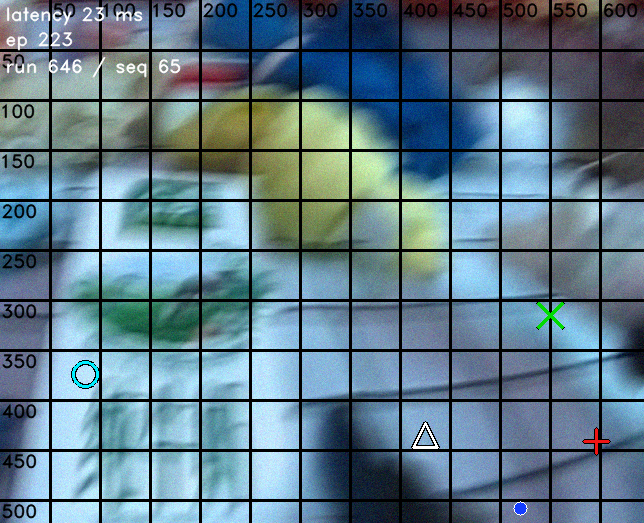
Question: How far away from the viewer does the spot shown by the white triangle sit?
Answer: 0.166 metres

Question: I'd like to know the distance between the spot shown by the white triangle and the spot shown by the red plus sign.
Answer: 0.073 metres

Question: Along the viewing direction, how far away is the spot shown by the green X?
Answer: 0.232 metres

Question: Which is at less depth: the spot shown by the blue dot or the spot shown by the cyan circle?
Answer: the spot shown by the cyan circle

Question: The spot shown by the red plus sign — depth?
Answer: 0.181 metres

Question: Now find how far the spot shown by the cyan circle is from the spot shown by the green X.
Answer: 0.199 metres

